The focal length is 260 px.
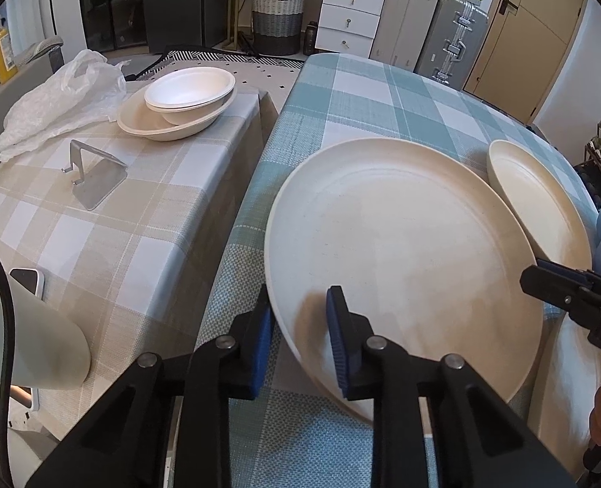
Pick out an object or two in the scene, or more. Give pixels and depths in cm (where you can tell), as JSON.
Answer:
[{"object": "phone", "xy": [28, 280]}, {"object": "cream bowl", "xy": [156, 128]}, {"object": "metal stand", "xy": [93, 177], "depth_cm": 27.6}, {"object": "crumpled plastic bag", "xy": [60, 101]}]

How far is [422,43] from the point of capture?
109.5 cm

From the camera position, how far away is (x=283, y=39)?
4.260 ft

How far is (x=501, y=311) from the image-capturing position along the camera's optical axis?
0.136 metres

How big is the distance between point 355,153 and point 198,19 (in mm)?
1843

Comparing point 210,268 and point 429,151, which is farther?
point 210,268

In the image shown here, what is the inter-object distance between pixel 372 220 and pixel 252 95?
1.237 ft

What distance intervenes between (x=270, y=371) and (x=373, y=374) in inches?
2.76

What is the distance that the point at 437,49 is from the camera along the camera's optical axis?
3.606 feet

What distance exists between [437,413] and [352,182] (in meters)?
0.155

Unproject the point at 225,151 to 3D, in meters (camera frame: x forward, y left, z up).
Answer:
(0.327, 0.103, 0.125)

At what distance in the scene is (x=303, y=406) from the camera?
11.3 centimetres

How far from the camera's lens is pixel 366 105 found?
264mm

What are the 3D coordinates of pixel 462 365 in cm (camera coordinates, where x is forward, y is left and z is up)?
(6.0, -4.8, -3.7)

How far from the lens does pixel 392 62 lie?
127.1 centimetres

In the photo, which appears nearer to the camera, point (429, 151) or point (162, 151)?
point (429, 151)

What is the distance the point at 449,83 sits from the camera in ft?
4.128

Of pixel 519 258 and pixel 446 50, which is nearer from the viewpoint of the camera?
pixel 519 258
